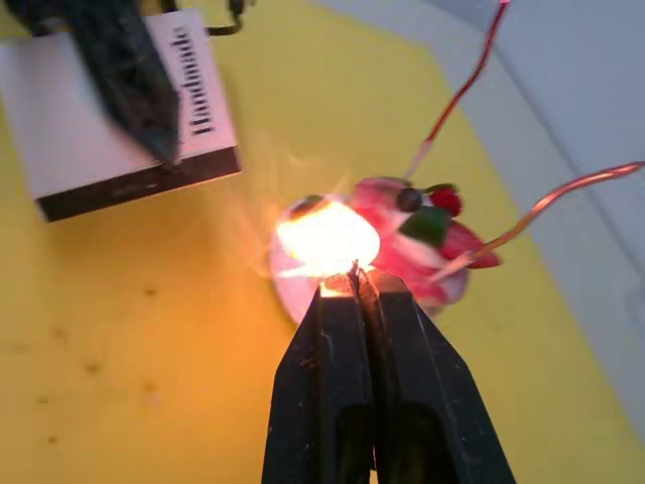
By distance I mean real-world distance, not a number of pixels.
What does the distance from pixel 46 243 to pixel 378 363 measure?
0.580ft

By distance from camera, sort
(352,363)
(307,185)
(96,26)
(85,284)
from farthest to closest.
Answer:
(307,185) > (85,284) > (96,26) > (352,363)

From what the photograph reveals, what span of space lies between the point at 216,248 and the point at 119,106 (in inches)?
3.61

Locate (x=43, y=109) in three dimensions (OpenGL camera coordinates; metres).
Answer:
(-0.113, 0.052, -0.156)

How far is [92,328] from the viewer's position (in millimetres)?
170

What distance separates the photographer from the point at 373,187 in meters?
0.225

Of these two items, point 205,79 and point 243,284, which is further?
point 243,284

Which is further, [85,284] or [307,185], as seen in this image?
[307,185]

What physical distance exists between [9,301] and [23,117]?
0.250 ft

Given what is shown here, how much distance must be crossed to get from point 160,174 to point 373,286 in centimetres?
12.1

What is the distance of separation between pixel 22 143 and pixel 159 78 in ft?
0.201

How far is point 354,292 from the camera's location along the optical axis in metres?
0.083

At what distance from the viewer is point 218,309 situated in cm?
20.2

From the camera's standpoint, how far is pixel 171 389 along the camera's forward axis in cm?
17.3

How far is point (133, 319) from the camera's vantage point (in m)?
0.180

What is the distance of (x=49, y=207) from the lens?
16.1cm

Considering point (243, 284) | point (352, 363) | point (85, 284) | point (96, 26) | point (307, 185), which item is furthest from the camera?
point (307, 185)

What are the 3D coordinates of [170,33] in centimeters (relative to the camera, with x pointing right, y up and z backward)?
(-6.5, 8.7, -16.5)

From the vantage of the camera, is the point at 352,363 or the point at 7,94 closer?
the point at 352,363

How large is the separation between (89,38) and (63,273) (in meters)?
0.101

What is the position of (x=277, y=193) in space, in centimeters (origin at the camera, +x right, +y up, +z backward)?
(-3.0, 3.0, -26.5)

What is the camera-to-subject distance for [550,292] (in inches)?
14.29

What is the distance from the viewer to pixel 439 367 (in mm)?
67
